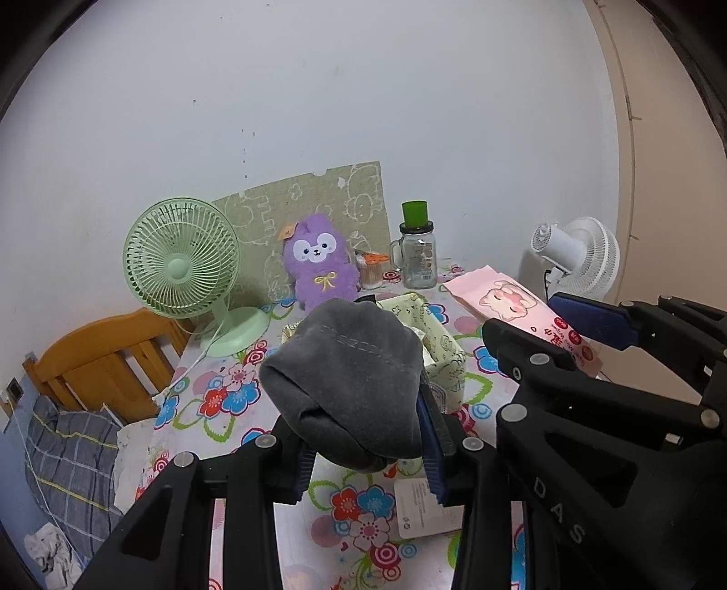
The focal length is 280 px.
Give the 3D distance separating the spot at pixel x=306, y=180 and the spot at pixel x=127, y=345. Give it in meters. 0.666 m
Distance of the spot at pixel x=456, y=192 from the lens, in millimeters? 657 mm
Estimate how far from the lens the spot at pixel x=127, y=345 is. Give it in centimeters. 57.8 cm
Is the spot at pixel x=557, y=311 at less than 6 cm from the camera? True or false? false
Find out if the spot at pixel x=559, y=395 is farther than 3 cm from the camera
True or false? true
